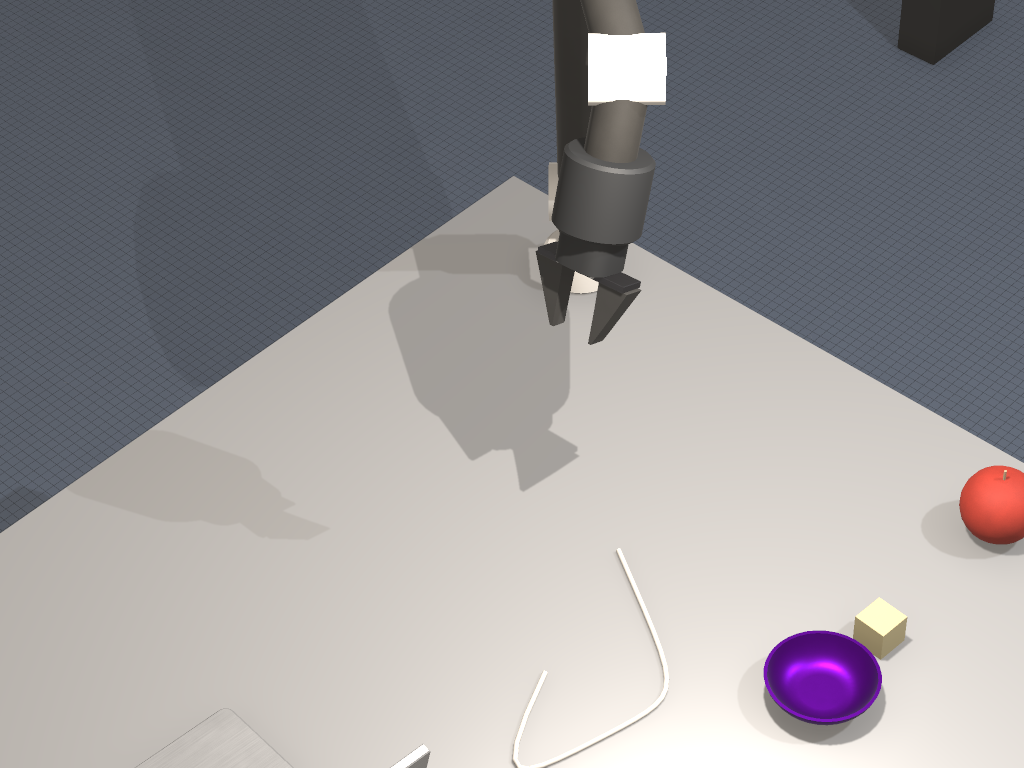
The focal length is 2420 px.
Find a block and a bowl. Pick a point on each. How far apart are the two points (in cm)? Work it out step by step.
Block: pixel (880, 628), depth ≈ 200.9 cm
Bowl: pixel (822, 677), depth ≈ 200.7 cm
Difference in the image plane ≈ 6.3 cm
Depth difference = 200.9 - 200.7 = 0.2 cm
Distance = √(difference in the image plane² + depth difference²) = √(6.3² + 0.2²) = 6.3 cm
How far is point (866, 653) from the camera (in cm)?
199.9
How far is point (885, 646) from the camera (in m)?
2.017
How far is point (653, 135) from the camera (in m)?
3.728
